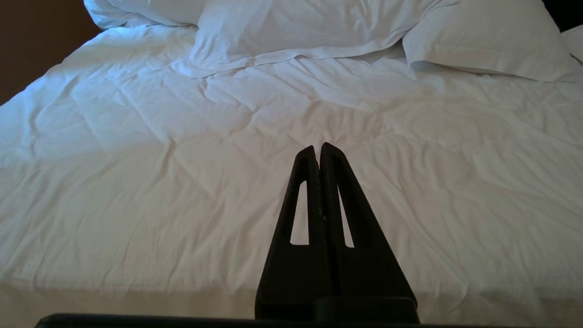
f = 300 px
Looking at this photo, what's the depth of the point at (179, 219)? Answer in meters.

0.473 m

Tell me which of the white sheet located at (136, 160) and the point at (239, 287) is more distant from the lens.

The white sheet located at (136, 160)

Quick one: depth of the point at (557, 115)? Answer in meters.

0.645 m

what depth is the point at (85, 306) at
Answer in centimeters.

43.7 cm

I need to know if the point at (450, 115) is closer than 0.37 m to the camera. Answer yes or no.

No

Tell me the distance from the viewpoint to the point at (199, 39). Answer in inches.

34.7 in

